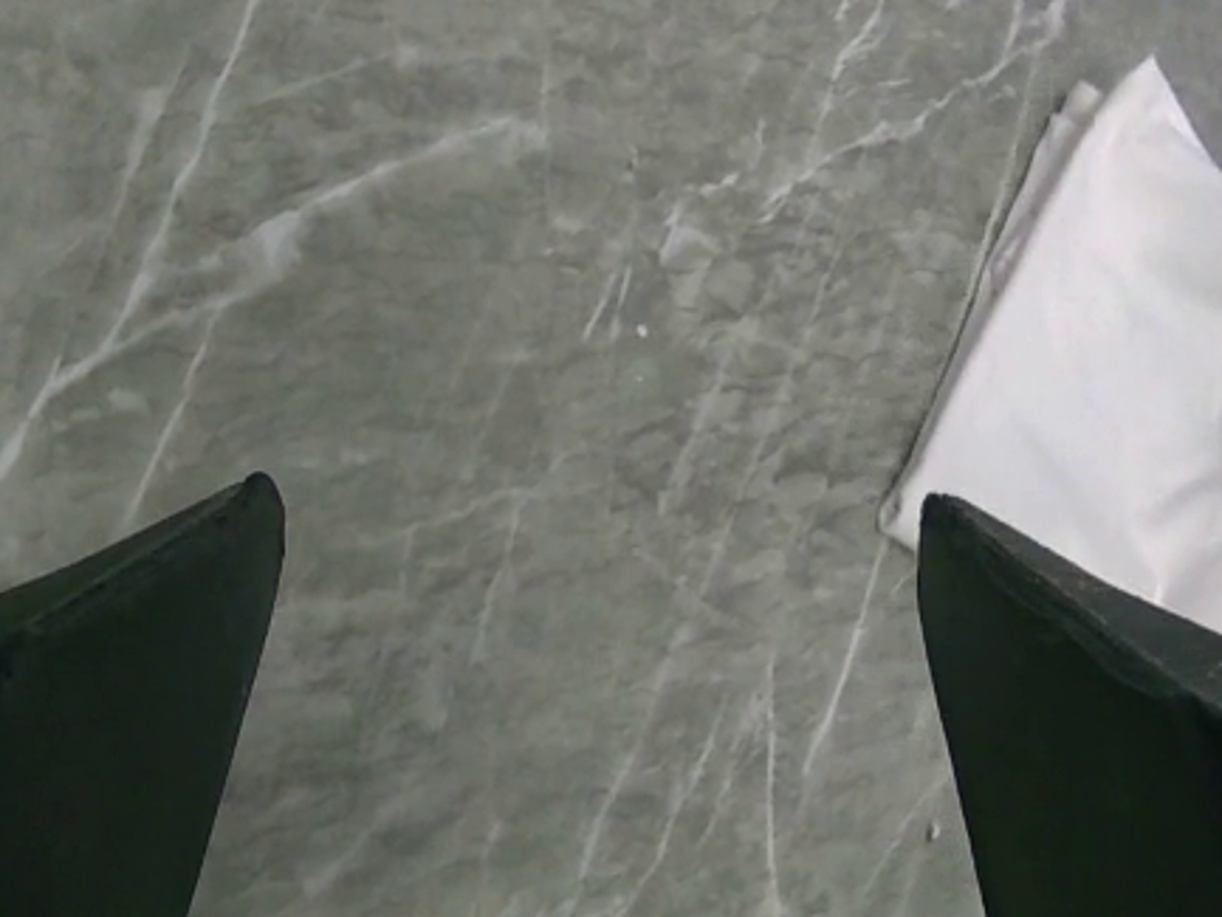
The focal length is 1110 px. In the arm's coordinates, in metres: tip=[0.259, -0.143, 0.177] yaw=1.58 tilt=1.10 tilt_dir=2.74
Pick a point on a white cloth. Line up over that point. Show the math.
White cloth: pixel (1181, 373)
Where the gripper would land: (212, 486)
Offset right in the image ≈ 0.409 m
Offset up in the image ≈ 0.050 m
Image right, in the arm's axes = (cos(yaw), sin(yaw)) = (cos(1.58), sin(1.58)) = (-0.009, 1.000)
Image up, in the arm's axes = (-sin(yaw), cos(yaw)) = (-1.000, -0.009)
Move = offset right · image right + offset up · image up = 0.409 · (-0.009, 1.000) + 0.050 · (-1.000, -0.009) = (-0.054, 0.409) m
New position = tip + move = (0.259, -0.143) + (-0.054, 0.409) = (0.205, 0.266) m
Distance to move = √((-0.054)² + 0.409²) = 0.413 m
Lined up to begin with (within 0.02 m)? 0.413 ≥ 0.02, so no
